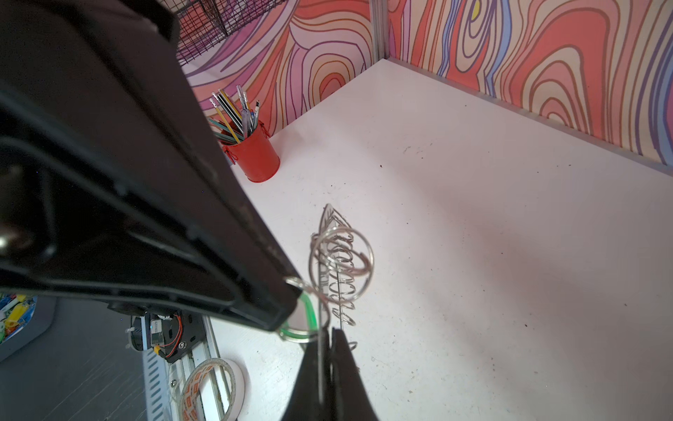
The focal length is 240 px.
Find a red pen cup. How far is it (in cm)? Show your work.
Pixel: (253, 154)
Edges: (245, 139), (270, 177)
Size in the image = √((270 - 245)² + (177 - 139)²) = 45 px
Real size ≈ 10.4 cm
Distance = focal length × real size / size in the image = 240 × 10.4 / 45 = 55.5 cm
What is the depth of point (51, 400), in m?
0.417
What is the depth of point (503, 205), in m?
0.391
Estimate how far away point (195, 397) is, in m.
0.360
